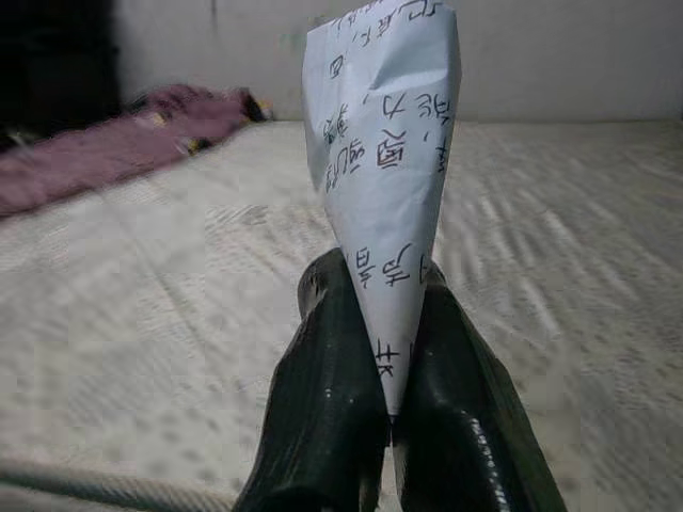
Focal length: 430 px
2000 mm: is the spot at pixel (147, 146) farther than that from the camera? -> No
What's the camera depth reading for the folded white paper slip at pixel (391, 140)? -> 67 mm from the camera.
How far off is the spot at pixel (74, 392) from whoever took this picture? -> Around 279 mm.
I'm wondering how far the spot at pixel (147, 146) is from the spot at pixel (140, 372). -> I'd say 837 mm.
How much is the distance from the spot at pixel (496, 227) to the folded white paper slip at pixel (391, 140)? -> Approximately 501 mm.
